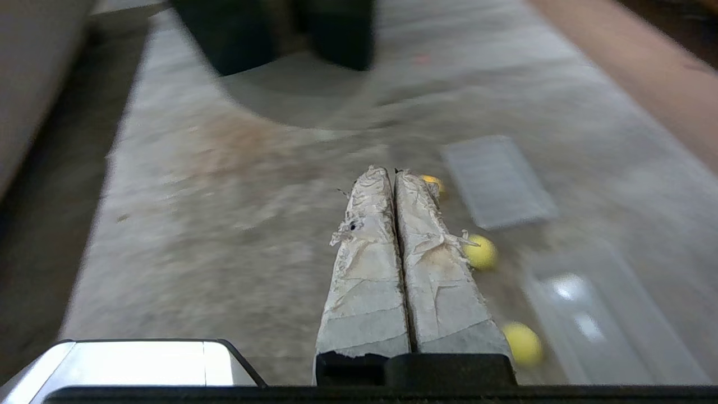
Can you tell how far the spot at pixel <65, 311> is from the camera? 79.2 cm.
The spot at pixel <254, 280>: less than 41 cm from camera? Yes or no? No.
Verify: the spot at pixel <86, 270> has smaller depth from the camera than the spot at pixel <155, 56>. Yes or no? Yes.
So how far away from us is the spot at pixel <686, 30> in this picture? 124.5 cm.
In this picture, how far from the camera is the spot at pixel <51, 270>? 85.9 cm.
